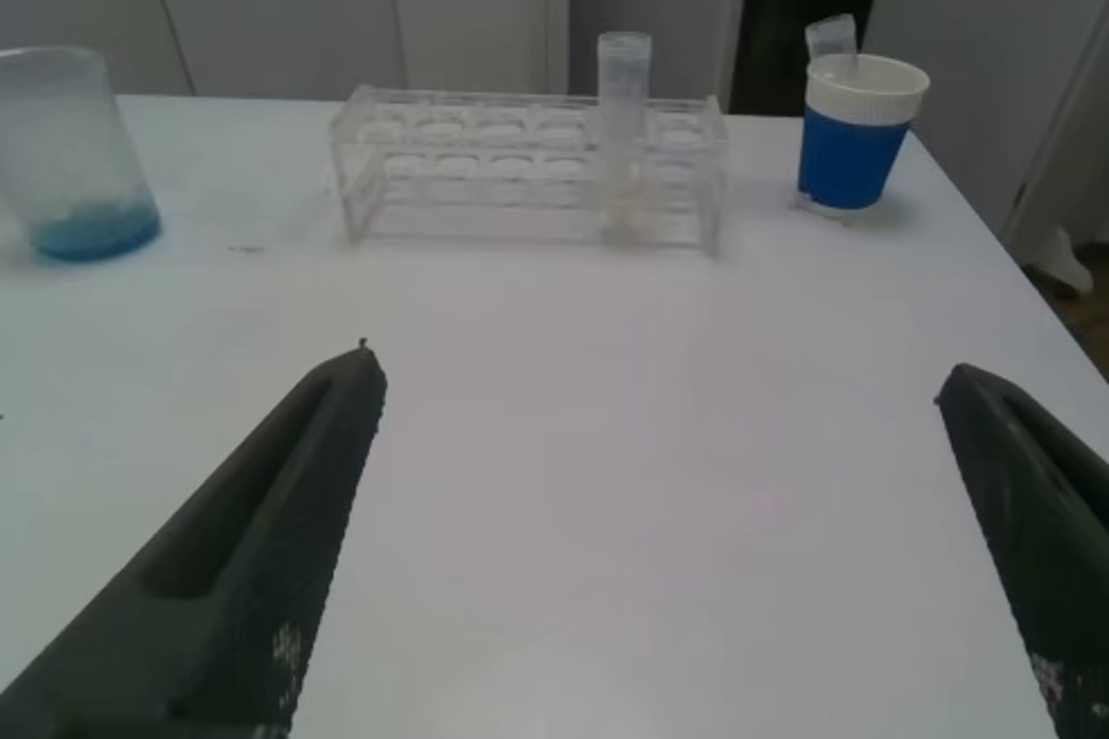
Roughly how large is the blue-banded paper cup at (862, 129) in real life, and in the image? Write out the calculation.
Real size: about 10.5 cm
Edge pixels: (855, 210), (869, 56)
Size in pixels = sqrt((869 - 855)^2 + (210 - 56)^2) = 155 px
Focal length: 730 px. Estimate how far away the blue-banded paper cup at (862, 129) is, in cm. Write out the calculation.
Distance from the camera = focal length * real size / size in pixels = 730 * 10.5 / 155 = 49.5 cm
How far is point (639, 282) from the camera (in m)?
0.44
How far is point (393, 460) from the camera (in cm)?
33.3
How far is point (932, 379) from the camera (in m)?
0.38
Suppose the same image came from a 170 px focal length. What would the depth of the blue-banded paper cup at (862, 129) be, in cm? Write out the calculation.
Distance from the camera = focal length * real size / size in pixels = 170 * 10.5 / 155 = 11.5 cm
